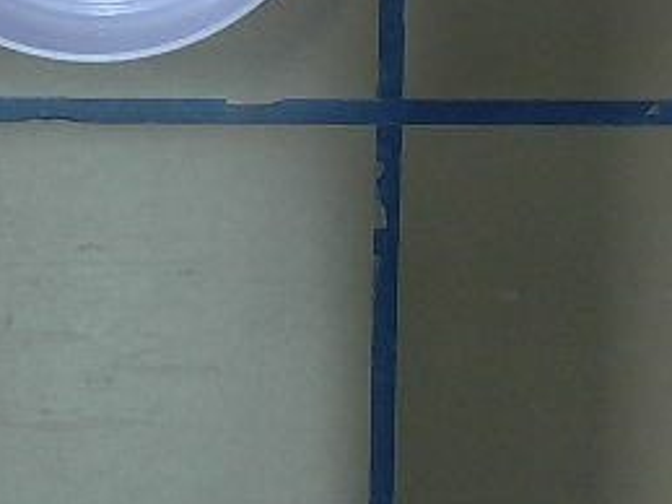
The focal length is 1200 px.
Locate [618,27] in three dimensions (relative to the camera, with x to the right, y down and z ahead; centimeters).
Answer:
(10.9, -8.7, 46.6)

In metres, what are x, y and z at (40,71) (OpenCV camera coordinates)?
(-0.116, -0.071, 0.463)

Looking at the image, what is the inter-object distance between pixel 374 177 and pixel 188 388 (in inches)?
4.54

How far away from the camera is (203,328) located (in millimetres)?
489

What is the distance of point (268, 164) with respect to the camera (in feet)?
1.557

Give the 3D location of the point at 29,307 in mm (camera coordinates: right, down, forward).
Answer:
(-124, 23, 485)

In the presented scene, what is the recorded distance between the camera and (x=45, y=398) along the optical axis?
49.3cm

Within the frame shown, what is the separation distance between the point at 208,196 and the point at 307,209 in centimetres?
4.0

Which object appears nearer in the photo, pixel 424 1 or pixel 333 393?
pixel 424 1

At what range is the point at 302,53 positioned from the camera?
465 millimetres

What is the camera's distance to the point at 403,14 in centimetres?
46.2

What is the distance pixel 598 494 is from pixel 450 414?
0.231ft

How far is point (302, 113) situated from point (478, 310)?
0.350 feet

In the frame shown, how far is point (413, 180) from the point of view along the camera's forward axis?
18.79 inches

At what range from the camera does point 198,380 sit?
1.619ft

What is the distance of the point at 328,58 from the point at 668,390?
19.3cm

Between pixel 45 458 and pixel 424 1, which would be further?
pixel 45 458

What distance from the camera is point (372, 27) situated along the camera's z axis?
46.3 cm

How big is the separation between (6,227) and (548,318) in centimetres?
22.1

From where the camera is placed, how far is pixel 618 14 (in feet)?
1.525
